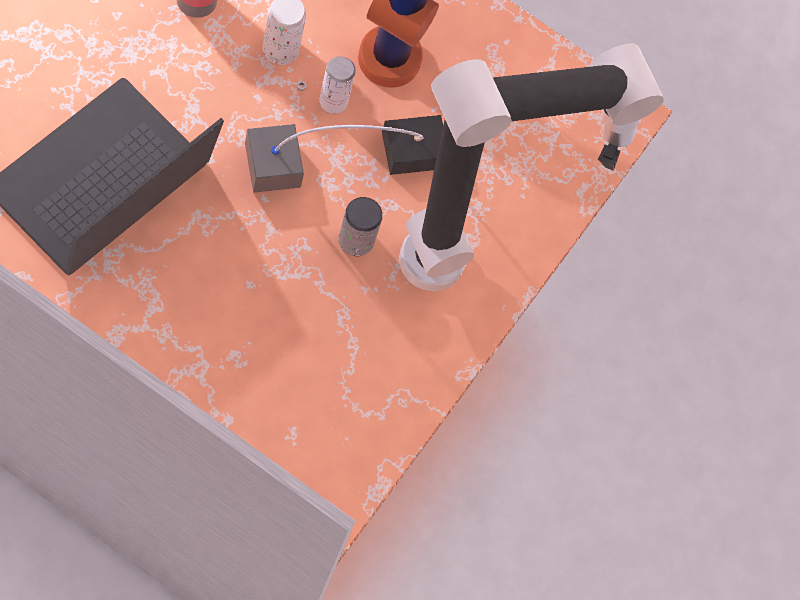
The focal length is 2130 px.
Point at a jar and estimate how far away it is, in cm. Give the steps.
Location: (284, 31)
Endpoints: (265, 28), (302, 34)
Size in pixels = sqrt((302 - 265)^2 + (34 - 28)^2) = 37 px
Real size: about 6.9 cm
Distance = focal length * real size / size in pixels = 2130 * 6.9 / 37 = 397.2 cm
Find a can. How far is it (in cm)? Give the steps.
Location: (360, 226)
Endpoints: (343, 221), (377, 232)
Size in pixels = sqrt((377 - 343)^2 + (232 - 221)^2) = 36 px
Real size: about 6.3 cm
Distance = focal length * real size / size in pixels = 2130 * 6.3 / 36 = 372.8 cm
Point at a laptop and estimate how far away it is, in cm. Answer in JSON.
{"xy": [99, 174], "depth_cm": 379.6}
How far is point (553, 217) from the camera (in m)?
3.90
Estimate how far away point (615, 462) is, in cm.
446.7
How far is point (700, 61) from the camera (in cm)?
485.0
